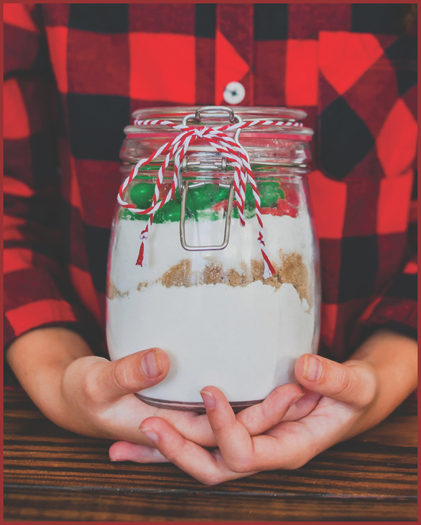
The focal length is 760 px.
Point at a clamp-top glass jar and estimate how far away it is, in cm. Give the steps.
Location: (212, 255)
Edges: (201, 410), (217, 106)
Size in pixels = sqrt((217 - 201)^2 + (410 - 106)^2) = 304 px
Physical size ≈ 16.2 cm
Distance = focal length * physical size / size in pixels = 760 * 16.2 / 304 = 40.5 cm
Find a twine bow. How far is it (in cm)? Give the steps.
Location: (179, 153)
Edges: (118, 191), (302, 124)
Size in pixels = sqrt((302 - 118)^2 + (191 - 124)^2) = 196 px
Physical size ≈ 10.1 cm
Distance = focal length * physical size / size in pixels = 760 * 10.1 / 196 = 39.2 cm
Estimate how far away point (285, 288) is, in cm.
40.9
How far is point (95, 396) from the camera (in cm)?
43.8
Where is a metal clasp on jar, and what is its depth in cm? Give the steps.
Location: (196, 184)
Edges: (198, 250), (213, 106)
Size in pixels = sqrt((213 - 198)^2 + (250 - 106)^2) = 145 px
Physical size ≈ 7.6 cm
Distance = focal length * physical size / size in pixels = 760 * 7.6 / 145 = 39.8 cm
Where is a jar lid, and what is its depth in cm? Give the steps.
Location: (216, 116)
Edges: (124, 129), (311, 136)
Size in pixels = sqrt((311 - 124)^2 + (136 - 129)^2) = 187 px
Physical size ≈ 10.4 cm
Distance = focal length * physical size / size in pixels = 760 * 10.4 / 187 = 42.3 cm
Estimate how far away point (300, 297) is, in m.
0.421
